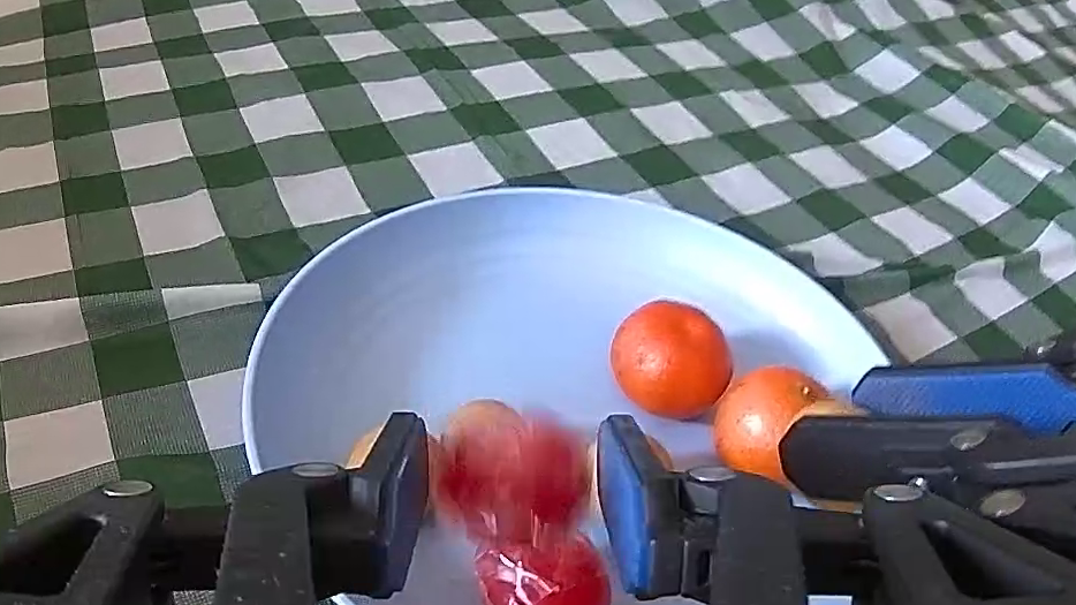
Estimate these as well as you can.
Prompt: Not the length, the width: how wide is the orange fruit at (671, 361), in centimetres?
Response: 3.6

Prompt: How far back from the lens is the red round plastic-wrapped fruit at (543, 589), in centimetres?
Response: 17.0

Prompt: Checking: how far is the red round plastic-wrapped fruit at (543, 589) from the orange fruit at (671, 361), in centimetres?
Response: 9.2

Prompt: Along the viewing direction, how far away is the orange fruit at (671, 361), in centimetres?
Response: 24.5

